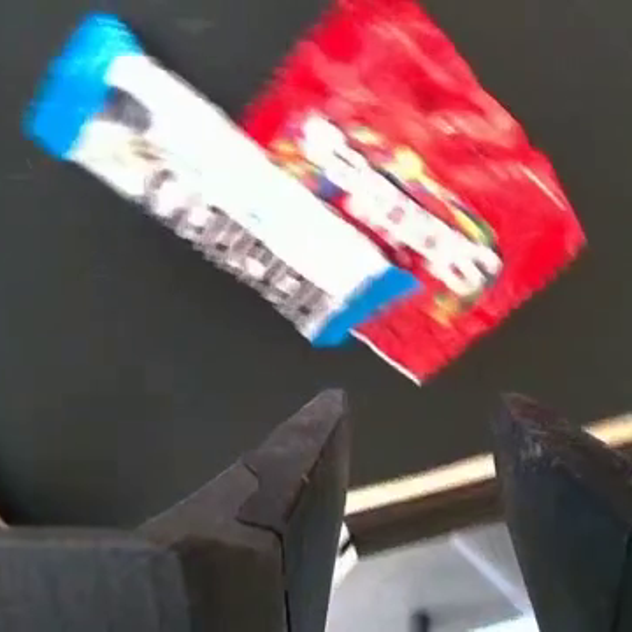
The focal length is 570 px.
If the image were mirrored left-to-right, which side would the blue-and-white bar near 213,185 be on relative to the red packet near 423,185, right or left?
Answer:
right
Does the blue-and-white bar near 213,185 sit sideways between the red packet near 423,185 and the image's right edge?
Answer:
no
